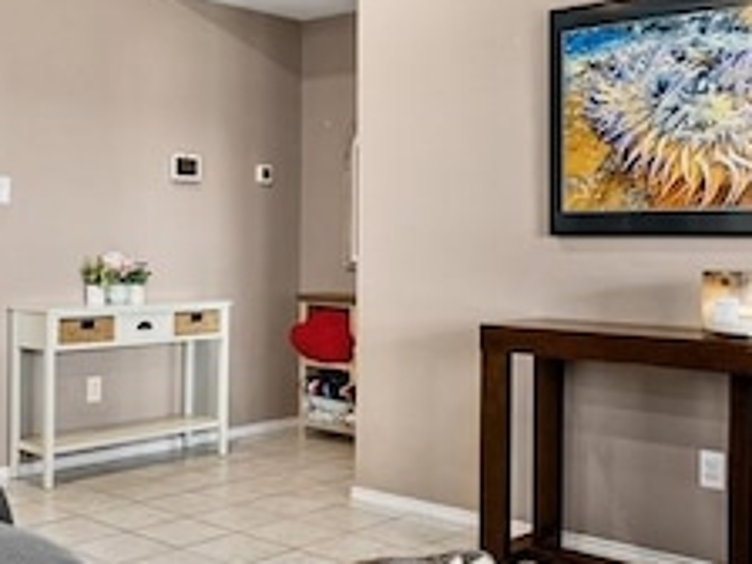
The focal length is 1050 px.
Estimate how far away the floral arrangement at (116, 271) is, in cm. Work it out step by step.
Endpoints: (80, 269), (150, 268)
Real size ≈ 34.7 cm
Size in the image = sqrt((150 - 80)^2 + (269 - 268)^2) = 70 px
Depth = focal length * real size / size in the image = 1050 * 34.7 / 70 = 520.5 cm
